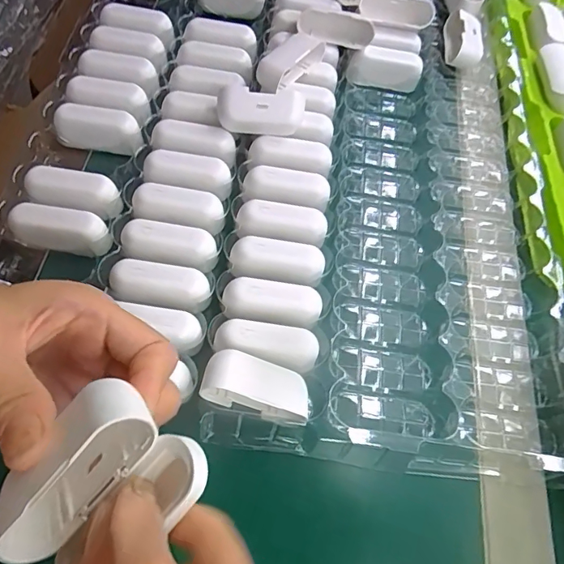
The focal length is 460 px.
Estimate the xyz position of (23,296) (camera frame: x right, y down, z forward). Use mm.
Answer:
(-109, 6, 186)

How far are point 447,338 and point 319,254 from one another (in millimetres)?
105

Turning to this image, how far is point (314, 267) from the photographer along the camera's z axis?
306 millimetres

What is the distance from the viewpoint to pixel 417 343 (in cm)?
31.7

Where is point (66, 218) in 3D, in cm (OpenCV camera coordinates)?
(-14.2, -4.2, 29.4)

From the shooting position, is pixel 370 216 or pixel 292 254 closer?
pixel 292 254

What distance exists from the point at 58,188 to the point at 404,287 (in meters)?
0.25

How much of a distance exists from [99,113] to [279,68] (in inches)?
5.60

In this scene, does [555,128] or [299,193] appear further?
[555,128]

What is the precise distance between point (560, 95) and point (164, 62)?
33.7 cm

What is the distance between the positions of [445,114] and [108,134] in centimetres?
28.7

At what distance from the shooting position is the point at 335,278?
33.5 centimetres

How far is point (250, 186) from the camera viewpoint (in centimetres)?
33.0

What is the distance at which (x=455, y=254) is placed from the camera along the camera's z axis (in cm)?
35.3

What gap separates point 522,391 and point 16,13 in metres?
0.94

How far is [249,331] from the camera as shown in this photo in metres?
0.28

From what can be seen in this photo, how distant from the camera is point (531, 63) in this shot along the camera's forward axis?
17.40 inches

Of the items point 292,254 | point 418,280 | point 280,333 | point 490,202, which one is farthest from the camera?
point 490,202

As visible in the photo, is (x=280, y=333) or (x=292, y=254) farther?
(x=292, y=254)

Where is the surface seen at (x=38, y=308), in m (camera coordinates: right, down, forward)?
(-0.101, 0.011, 0.184)

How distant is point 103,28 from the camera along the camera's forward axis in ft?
1.25

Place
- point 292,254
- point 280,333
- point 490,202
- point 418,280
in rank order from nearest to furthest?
point 280,333
point 292,254
point 418,280
point 490,202

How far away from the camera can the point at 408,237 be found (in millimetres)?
355
